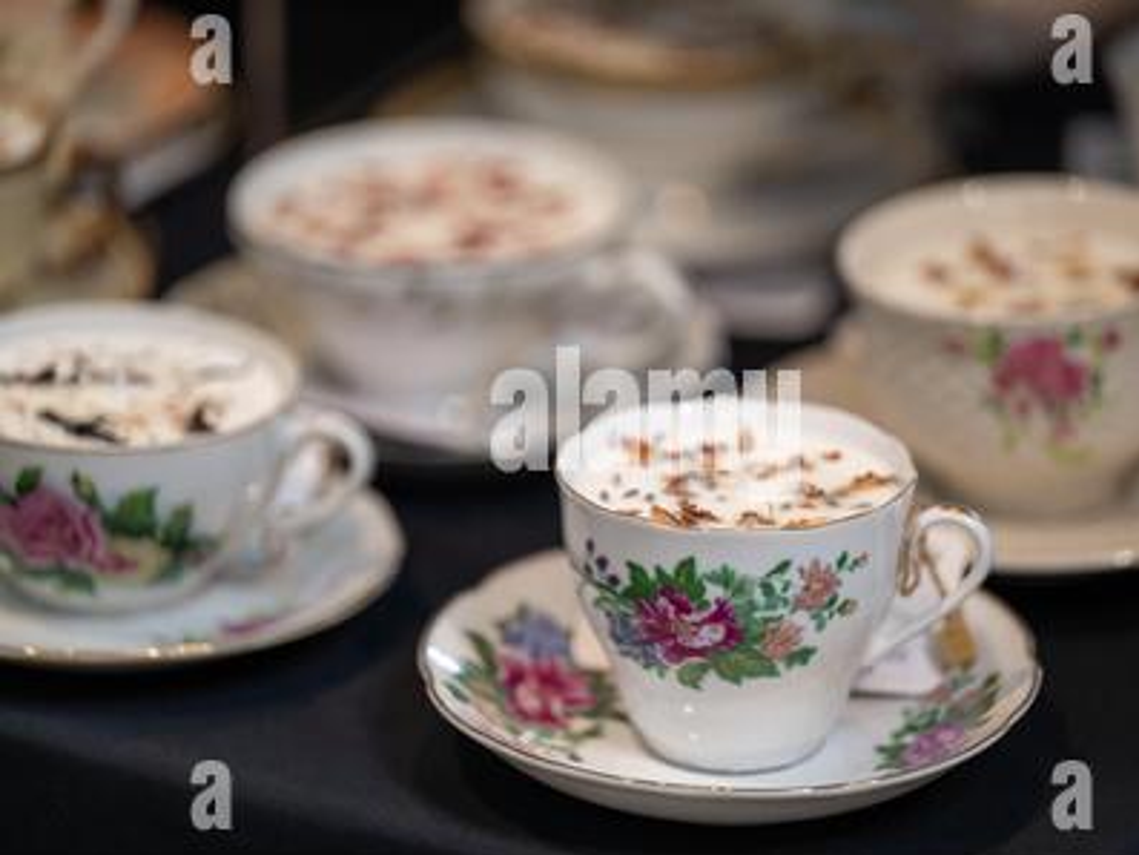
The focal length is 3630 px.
Question: For a 44 mm opening, is the floral patterned teacup at pixel (753, 603) narrow enough?
Answer: no

Question: How long is the teacup at pixel (449, 251) in reality?
Answer: Looks like 124 mm.

Question: Measure the saucer at pixel (678, 793) to the teacup rim at pixel (431, 268), straight line.
Answer: It's about 213 mm.

Question: Tell me the distance from the viewpoint to the saucer at pixel (678, 793).
Answer: That's 783 mm.

Question: Work out how long the teacup rim at pixel (431, 268) is.
Answer: Approximately 111 mm.

Question: Compute the real length of the saucer at pixel (678, 793).
Answer: Maybe 130 mm.

